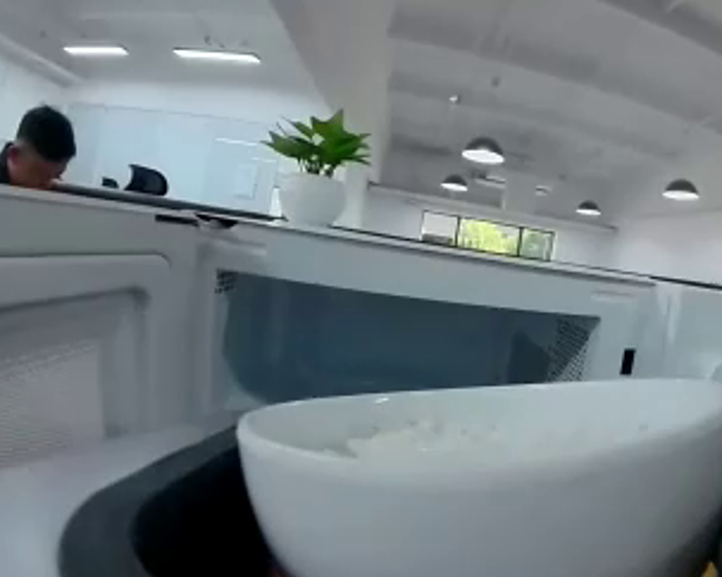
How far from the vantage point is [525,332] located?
38.7 cm

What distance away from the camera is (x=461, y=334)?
49.4cm

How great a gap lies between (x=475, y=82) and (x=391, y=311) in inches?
183.10

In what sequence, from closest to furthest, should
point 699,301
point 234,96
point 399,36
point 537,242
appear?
1. point 699,301
2. point 399,36
3. point 234,96
4. point 537,242

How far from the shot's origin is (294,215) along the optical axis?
1.081 ft

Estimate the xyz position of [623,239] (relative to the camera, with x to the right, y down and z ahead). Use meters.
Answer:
(4.339, -0.749, 4.908)

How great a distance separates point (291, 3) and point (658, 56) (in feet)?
12.374

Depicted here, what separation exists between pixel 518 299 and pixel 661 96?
17.014 feet

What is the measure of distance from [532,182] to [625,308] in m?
5.854

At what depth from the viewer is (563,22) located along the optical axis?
8.713ft

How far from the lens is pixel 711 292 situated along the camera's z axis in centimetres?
19.2

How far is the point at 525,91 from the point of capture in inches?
153.22

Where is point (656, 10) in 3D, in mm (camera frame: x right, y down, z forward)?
(2564, -2628, 1965)

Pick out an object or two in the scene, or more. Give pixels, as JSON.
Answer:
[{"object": "microwave", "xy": [439, 332]}, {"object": "bowl", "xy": [494, 513]}]

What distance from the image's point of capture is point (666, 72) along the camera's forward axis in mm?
2640

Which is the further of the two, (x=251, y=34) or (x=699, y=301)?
(x=251, y=34)

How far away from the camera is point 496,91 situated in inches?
161.17

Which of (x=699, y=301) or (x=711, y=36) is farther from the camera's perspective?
(x=711, y=36)
